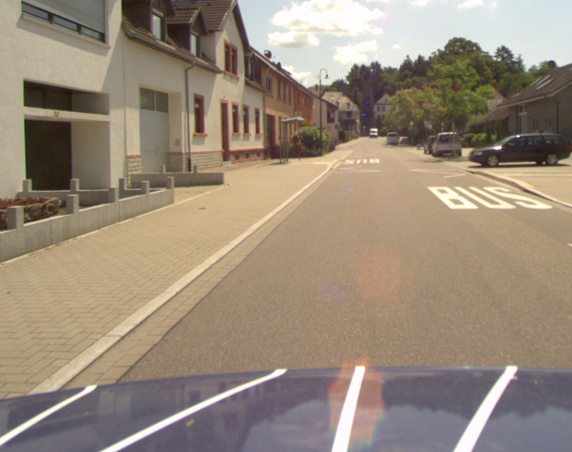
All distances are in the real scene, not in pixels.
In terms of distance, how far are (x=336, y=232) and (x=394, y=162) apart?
13.6 metres

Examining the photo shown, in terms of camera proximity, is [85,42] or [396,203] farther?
[85,42]

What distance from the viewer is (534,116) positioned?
35885 millimetres

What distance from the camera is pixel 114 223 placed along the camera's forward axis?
28.4 feet

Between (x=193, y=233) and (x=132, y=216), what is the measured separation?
5.01 feet

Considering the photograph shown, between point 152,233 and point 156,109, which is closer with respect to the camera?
point 152,233

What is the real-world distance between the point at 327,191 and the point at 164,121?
8.64m

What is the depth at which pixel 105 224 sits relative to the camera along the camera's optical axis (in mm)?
8383

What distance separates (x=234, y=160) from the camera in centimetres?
2542

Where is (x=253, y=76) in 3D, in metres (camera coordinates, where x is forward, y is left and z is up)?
(28.92, 1.99, 9.79)

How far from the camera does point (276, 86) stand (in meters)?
34.7

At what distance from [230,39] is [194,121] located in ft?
23.1

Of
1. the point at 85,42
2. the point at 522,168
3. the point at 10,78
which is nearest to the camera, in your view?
the point at 10,78

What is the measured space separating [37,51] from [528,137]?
60.6ft

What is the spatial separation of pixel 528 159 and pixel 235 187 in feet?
42.2

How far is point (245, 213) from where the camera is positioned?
10.2m

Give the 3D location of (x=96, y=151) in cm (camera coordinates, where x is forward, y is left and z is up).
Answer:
(1469, 564, 239)

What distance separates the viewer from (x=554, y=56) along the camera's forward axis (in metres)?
40.2

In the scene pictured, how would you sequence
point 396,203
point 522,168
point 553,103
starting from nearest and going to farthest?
point 396,203, point 522,168, point 553,103

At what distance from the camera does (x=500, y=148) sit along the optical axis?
62.5 feet

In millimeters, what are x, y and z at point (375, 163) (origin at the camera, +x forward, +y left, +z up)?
(20963, -4390, 2983)

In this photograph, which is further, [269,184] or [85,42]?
[269,184]

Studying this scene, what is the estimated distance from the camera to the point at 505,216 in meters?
7.40
